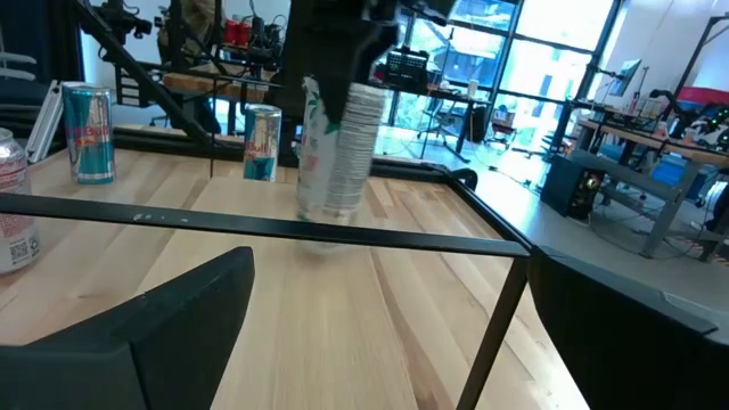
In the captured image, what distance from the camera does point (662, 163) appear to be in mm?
2809

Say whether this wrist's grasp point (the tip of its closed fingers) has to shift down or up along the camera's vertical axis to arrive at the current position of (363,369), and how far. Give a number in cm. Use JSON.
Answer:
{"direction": "down", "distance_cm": 11.4}

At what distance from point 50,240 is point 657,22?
190.92 inches

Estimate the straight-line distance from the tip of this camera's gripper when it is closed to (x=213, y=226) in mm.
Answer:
63

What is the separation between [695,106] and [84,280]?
3.690 metres

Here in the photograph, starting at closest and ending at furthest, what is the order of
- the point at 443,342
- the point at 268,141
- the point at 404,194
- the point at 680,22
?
the point at 443,342
the point at 268,141
the point at 404,194
the point at 680,22

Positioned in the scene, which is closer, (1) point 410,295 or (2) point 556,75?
(1) point 410,295

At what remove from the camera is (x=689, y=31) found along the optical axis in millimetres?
3413

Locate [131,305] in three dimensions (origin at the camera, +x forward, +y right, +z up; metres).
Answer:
(0.066, -0.042, -0.018)

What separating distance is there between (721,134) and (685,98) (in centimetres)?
61.9

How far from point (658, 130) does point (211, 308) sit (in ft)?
11.550

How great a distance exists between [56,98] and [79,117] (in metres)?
0.180

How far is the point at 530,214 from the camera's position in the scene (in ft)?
9.986

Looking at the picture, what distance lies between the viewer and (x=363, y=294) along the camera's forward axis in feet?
1.284

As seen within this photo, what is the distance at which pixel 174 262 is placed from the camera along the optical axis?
383mm

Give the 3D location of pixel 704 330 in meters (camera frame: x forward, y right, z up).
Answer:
(0.064, 0.059, -0.022)

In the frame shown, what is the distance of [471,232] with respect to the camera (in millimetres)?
587

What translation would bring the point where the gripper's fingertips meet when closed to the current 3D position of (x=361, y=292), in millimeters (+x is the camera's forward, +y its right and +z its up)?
(286, -12, -73)

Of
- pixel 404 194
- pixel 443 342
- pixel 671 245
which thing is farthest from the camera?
pixel 671 245

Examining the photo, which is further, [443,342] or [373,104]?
[443,342]

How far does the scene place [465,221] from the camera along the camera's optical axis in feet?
2.058

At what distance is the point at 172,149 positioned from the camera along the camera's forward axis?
0.685 meters

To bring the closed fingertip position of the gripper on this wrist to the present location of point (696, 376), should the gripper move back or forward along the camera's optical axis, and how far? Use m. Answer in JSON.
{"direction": "back", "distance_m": 0.047}

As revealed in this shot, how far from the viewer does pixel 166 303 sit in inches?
2.66

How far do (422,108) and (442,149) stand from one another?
0.505 m

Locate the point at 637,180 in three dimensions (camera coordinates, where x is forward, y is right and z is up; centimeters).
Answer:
(269.5, 201.6, 19.2)

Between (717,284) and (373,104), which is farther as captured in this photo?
(717,284)
